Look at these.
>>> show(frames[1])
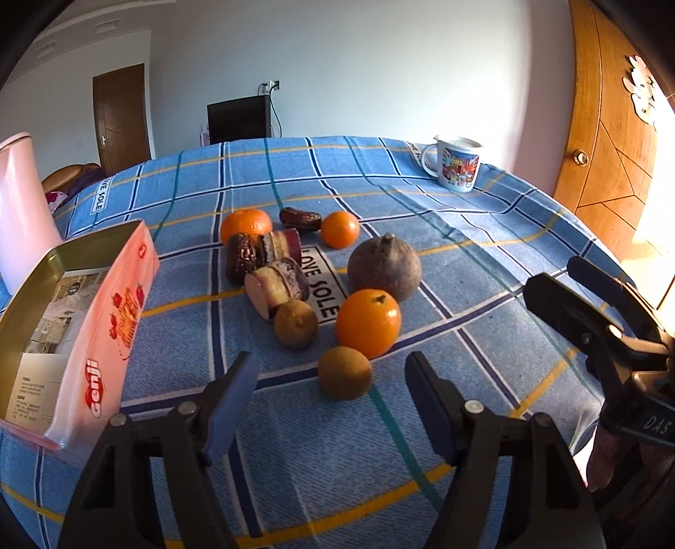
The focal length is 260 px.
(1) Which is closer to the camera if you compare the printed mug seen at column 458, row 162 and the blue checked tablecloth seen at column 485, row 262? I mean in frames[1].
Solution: The blue checked tablecloth.
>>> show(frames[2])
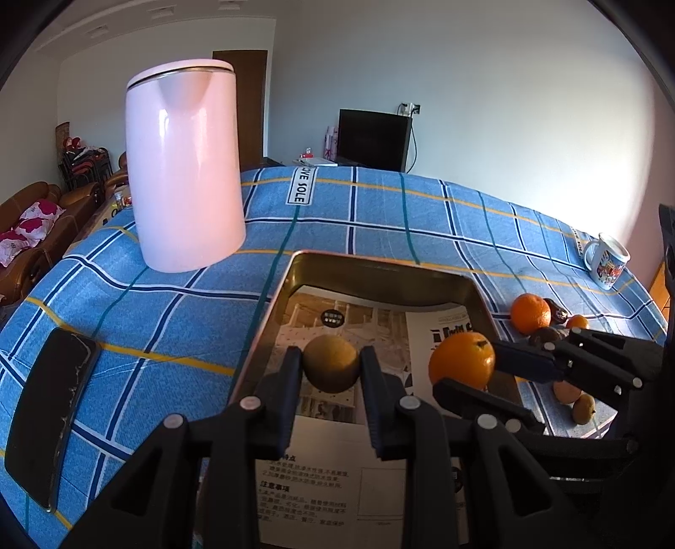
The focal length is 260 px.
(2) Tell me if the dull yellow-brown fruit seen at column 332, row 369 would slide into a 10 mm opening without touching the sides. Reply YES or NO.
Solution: NO.
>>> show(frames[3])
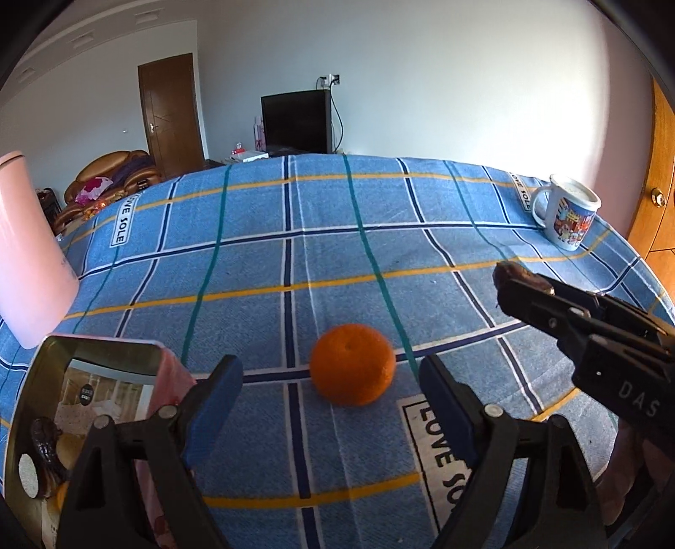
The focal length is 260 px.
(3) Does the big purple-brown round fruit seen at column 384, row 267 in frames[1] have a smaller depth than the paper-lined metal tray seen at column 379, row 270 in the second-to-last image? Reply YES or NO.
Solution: YES.
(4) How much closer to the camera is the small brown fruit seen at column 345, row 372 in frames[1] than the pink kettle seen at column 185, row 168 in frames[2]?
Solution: 76 mm.
